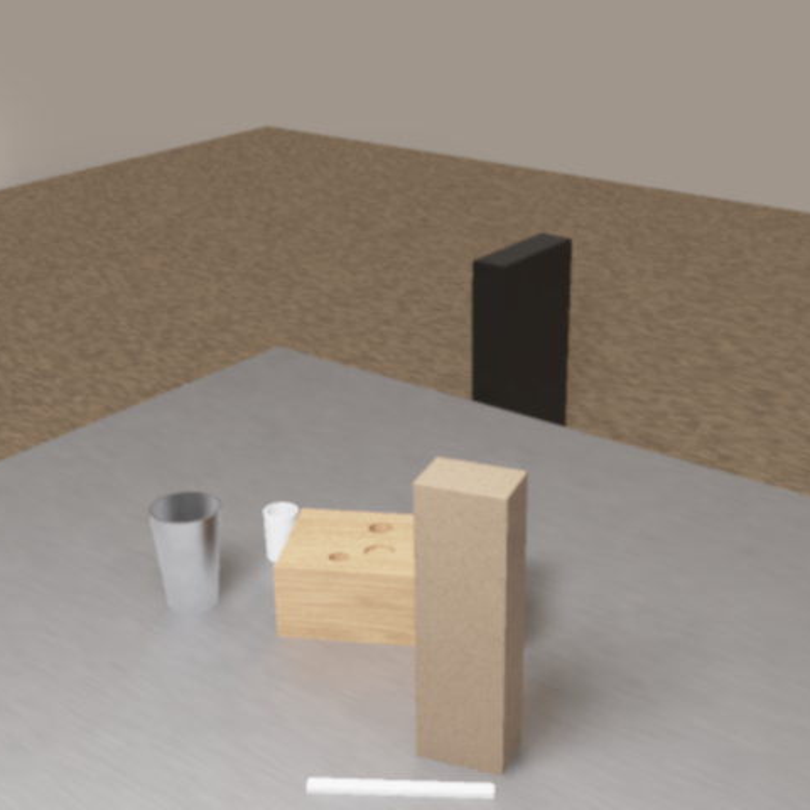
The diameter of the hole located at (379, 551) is 0.029m.
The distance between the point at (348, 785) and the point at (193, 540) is 0.303m.
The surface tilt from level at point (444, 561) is 90°.
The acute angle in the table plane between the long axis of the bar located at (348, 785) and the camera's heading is 86°.
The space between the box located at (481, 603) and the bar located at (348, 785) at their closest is 0.016m.
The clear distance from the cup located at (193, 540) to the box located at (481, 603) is 0.269m.
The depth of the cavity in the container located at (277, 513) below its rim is 0.042m.
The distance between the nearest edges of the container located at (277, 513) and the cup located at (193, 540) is 0.072m.
